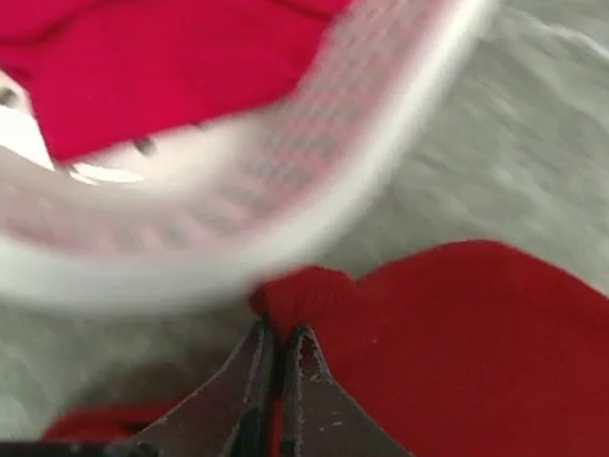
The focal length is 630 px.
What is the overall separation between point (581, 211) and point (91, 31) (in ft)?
0.70

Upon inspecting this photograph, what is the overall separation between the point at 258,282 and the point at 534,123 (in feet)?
0.59

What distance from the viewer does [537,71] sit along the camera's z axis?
0.27 meters

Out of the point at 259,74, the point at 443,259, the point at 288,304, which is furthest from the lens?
the point at 443,259

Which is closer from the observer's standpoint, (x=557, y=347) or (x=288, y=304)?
(x=288, y=304)

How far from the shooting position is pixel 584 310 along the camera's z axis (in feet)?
0.85

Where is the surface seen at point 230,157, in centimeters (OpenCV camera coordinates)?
(-2.5, -2.4, 21.6)

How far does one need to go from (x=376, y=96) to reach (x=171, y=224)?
0.07 meters

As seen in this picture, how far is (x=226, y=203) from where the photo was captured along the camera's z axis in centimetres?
19.7

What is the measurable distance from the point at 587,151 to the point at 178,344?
197 mm

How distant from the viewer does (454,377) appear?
23.7 cm

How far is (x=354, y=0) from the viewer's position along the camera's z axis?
21.5 cm

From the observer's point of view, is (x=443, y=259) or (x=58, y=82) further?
(x=443, y=259)

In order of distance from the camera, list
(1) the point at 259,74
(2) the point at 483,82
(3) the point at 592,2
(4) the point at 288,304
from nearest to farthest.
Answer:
1. (4) the point at 288,304
2. (1) the point at 259,74
3. (2) the point at 483,82
4. (3) the point at 592,2

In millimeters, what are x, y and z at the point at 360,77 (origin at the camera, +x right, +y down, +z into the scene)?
(16, -42, 177)

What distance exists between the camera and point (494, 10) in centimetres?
26.6

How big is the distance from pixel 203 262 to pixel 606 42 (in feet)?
0.78

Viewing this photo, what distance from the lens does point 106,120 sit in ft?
0.66

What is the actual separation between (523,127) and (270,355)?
19.2cm

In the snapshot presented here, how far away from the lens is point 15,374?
0.658 ft

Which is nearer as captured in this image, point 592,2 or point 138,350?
point 138,350

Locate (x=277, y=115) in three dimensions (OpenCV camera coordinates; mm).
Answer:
(-9, -38, 217)

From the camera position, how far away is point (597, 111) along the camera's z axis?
28.3cm
